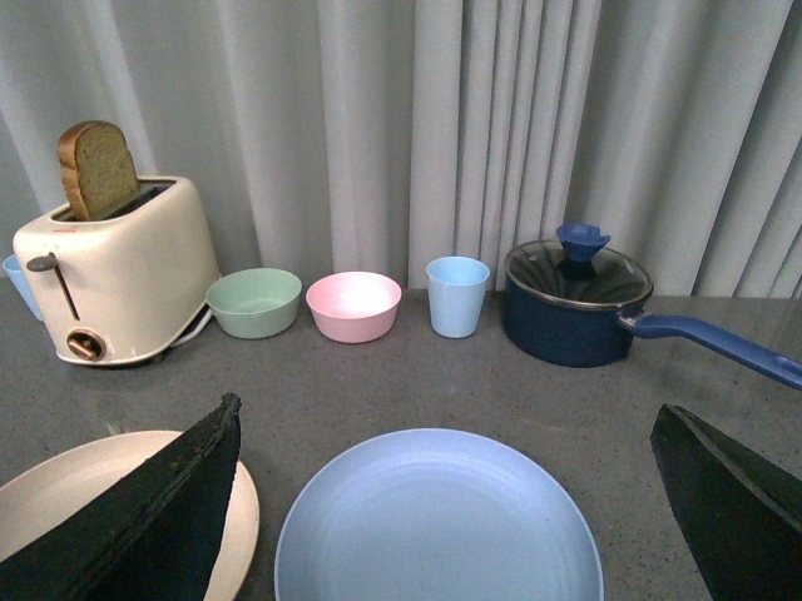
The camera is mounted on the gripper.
- The gripper should point straight at the cream plate at x=50, y=495. How far must it move in each in-plane direction, in cm? Use signs: + is right and down.
= -29, +26
- Given the wrist camera frame, should the end effector be moved up or down to point directly at the light blue plate at x=439, y=518?
= down
- How far ahead of your fingertips is the cream plate at x=50, y=495, counting only the way the gripper faces, in cm?
= 19
